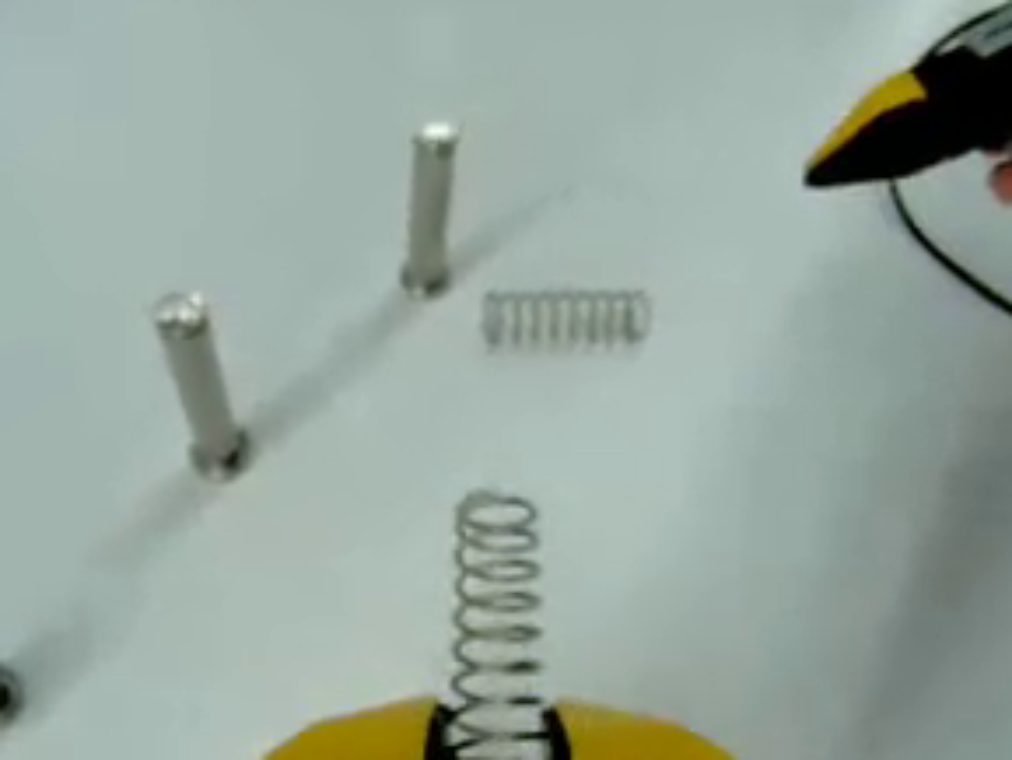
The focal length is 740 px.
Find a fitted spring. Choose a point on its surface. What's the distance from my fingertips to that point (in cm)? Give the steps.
Where the fingertips would meet: at (499, 705), depth ≈ 11.6 cm
Fitted spring: at (548, 320), depth ≈ 24.1 cm
Forward = object depth − fingertip depth = 24.1 − 11.6 = 12.5 cm
Right of the fingertips ≈ 1.9 cm
Down from the fingertips ≈ -7.0 cm
Total distance = √(forward² + right² + down²) = √(12.5² + 1.9² + (-7.0)²) = 14.5 cm
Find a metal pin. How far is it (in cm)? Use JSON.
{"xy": [180, 320], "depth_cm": 15.1}
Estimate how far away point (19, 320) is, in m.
0.22
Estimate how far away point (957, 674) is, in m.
0.17
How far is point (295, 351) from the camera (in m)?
0.22
